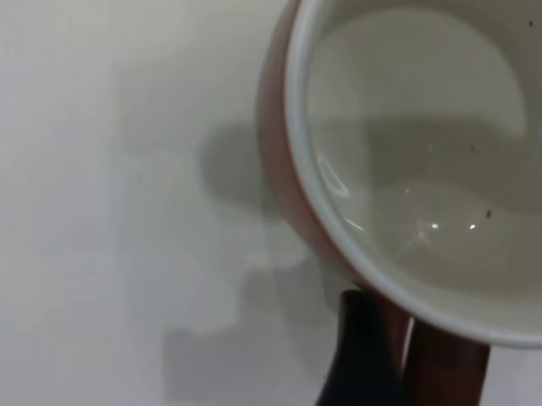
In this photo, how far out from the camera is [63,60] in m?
0.19

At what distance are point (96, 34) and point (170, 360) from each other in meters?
0.12

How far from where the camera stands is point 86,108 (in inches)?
7.66

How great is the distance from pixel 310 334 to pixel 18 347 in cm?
11.3

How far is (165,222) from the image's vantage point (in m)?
0.20

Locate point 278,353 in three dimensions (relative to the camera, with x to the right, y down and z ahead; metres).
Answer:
(0.000, 0.055, 0.198)

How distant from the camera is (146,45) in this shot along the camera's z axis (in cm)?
19.2

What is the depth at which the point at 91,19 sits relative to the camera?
0.19 m

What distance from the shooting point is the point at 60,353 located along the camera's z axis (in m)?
0.20

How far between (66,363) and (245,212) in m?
0.09

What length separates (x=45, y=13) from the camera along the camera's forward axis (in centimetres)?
19.3

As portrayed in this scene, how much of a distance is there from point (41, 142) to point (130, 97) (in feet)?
0.12

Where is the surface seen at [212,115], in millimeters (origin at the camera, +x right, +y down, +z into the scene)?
(-24, -35, 193)

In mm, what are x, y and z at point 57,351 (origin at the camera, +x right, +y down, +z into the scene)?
(-85, 55, 202)

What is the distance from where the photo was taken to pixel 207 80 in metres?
0.19

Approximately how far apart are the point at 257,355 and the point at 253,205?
2.27 inches

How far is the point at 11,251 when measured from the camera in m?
0.20

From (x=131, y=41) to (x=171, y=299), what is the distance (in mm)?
97
